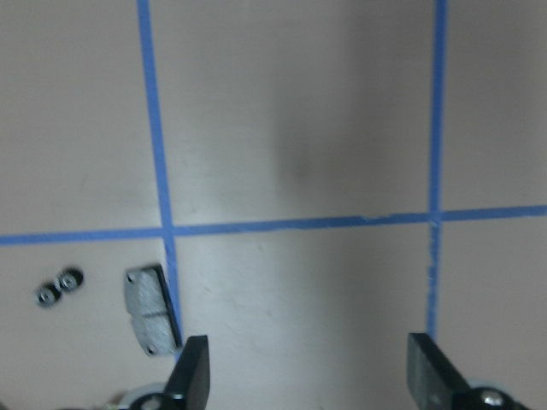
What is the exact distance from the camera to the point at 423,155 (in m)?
0.347

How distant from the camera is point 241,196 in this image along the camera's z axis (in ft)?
1.164

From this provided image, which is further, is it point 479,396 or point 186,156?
point 186,156

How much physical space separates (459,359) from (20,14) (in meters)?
0.500

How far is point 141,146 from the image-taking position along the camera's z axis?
1.136ft

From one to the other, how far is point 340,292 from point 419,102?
183 mm

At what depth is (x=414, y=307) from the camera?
0.374m

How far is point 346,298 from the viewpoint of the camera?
0.373m

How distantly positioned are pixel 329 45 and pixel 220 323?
0.268 metres

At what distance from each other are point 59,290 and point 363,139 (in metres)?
0.312

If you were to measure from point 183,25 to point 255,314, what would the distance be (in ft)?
0.865

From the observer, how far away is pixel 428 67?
333mm

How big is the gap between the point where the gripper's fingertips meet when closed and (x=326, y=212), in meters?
0.206

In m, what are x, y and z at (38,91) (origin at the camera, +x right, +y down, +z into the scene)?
(-0.202, -0.098, 0.338)

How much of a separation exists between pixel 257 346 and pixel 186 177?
17.5cm

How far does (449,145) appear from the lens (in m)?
0.345

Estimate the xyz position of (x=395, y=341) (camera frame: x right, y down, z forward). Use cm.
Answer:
(11.5, 13.0, 38.1)

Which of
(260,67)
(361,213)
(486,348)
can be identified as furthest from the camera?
(486,348)

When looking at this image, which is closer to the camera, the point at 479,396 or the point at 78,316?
the point at 479,396

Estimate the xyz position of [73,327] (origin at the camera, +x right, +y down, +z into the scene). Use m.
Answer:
(-0.193, 0.116, 0.379)

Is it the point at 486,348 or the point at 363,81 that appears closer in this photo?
the point at 363,81

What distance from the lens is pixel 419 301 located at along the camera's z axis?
0.373 meters

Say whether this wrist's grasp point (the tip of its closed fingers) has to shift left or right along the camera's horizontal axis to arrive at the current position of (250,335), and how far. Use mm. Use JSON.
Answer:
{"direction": "left", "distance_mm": 36}

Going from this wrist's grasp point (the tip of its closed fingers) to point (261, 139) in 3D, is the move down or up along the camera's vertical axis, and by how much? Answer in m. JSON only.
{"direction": "up", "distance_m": 0.116}

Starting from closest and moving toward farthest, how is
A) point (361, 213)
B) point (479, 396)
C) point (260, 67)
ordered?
point (479, 396) < point (260, 67) < point (361, 213)

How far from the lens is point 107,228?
1.183 feet

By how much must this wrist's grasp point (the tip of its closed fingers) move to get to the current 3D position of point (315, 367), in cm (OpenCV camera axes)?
(2.7, 10.0, 22.7)
